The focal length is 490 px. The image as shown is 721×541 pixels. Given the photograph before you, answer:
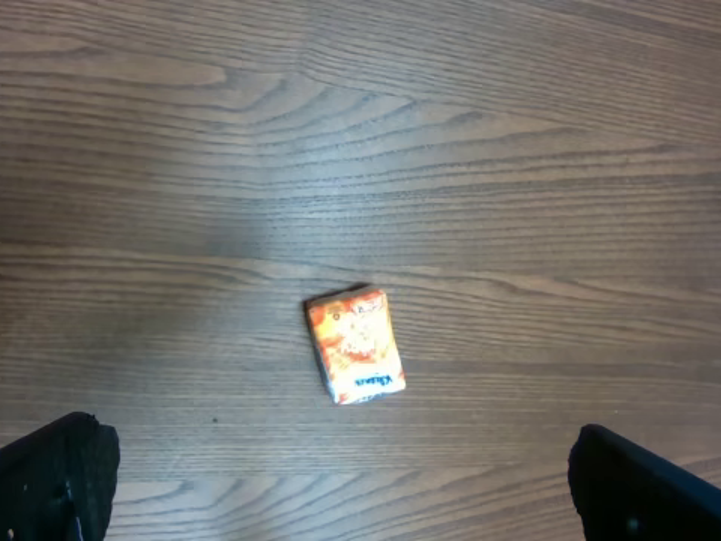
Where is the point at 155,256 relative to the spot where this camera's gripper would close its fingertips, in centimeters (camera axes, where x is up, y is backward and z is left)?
(4.3, -21.7, 12.9)

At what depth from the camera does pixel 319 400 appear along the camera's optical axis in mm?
360

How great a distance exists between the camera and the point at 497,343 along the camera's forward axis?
1.303ft

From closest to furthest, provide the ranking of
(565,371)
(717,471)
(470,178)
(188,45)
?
(188,45) → (470,178) → (565,371) → (717,471)

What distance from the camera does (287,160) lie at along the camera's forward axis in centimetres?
32.8

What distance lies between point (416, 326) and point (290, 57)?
0.210m

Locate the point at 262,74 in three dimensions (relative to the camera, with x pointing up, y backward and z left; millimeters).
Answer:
(128, -315, 64)

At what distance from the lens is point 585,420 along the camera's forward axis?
435 mm

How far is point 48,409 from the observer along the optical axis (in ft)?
1.007

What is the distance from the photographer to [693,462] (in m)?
0.480

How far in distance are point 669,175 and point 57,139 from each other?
1.523 feet

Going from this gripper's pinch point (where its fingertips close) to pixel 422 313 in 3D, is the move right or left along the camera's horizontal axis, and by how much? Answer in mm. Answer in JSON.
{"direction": "right", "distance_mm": 52}

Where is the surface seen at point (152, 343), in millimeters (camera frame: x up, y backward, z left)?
(-49, -320, 139)

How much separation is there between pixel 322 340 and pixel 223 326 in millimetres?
69

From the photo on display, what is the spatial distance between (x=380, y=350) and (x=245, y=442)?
4.74 inches

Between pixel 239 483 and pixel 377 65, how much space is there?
1.028 feet

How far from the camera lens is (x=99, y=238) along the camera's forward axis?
11.85 inches

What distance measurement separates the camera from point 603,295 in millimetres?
420

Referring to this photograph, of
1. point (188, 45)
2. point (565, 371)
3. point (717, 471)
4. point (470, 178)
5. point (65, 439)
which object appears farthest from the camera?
point (717, 471)

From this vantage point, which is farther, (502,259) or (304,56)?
(502,259)

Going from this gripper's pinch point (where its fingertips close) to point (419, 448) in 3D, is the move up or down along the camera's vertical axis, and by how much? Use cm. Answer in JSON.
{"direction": "down", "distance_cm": 10.8}

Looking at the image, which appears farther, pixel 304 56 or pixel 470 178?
pixel 470 178

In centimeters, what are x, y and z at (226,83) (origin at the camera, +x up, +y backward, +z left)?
(12.0, -30.9, 8.6)

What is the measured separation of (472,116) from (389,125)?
0.212ft

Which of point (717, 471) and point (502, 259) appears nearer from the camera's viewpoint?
point (502, 259)

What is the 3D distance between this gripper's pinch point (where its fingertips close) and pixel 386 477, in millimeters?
320

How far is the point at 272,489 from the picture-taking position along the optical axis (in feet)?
1.182
